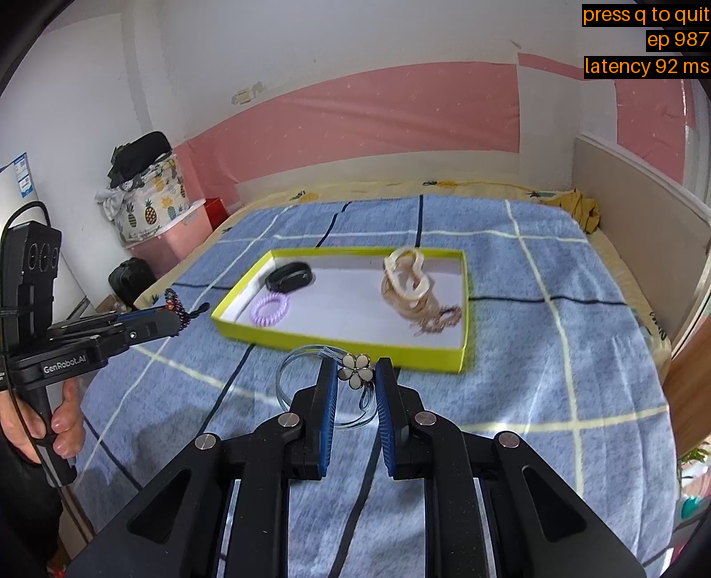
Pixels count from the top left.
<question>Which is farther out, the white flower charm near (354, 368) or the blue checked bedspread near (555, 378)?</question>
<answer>In this photo, of the white flower charm near (354, 368) and the blue checked bedspread near (555, 378), the more distant one is the blue checked bedspread.</answer>
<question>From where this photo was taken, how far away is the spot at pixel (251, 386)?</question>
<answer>From the lens, the spot at pixel (251, 386) is about 24.9 cm away.</answer>
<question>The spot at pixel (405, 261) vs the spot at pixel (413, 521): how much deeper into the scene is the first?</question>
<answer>Along the depth axis, the spot at pixel (405, 261) lies beyond the spot at pixel (413, 521) by 17.8 cm.</answer>
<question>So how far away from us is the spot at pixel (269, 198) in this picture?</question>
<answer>The distance from the camera to the spot at pixel (269, 198) comes out to 158.8 cm.</answer>
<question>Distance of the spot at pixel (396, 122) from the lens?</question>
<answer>The spot at pixel (396, 122) lies at roughly 113.1 cm from the camera.</answer>
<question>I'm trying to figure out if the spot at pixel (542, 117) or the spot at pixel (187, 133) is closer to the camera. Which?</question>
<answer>Of the spot at pixel (542, 117) and the spot at pixel (187, 133), the one in front from the camera's view is the spot at pixel (542, 117).</answer>
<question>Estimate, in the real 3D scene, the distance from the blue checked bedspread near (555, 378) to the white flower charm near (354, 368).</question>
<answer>The vector from the blue checked bedspread near (555, 378) to the white flower charm near (354, 368) has a length of 19.4 cm.</answer>
